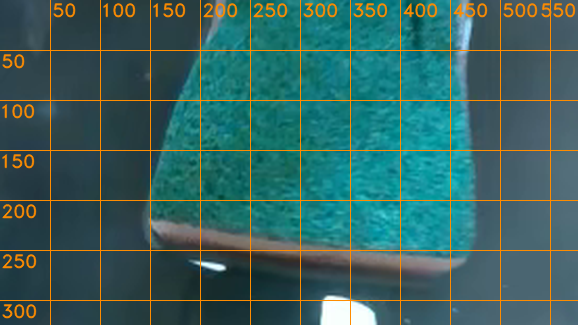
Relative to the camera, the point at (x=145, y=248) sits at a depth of 5.6 inches.
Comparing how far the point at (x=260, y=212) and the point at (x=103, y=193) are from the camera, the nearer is the point at (x=260, y=212).
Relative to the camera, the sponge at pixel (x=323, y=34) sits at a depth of 4.8 inches.
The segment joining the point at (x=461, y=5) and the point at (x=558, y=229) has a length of 2.2 inches.
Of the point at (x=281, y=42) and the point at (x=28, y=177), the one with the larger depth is the point at (x=28, y=177).
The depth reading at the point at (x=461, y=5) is 5.2 inches.
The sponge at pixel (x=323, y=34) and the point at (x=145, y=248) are 2.2 inches apart.
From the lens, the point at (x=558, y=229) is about 5.7 inches away.
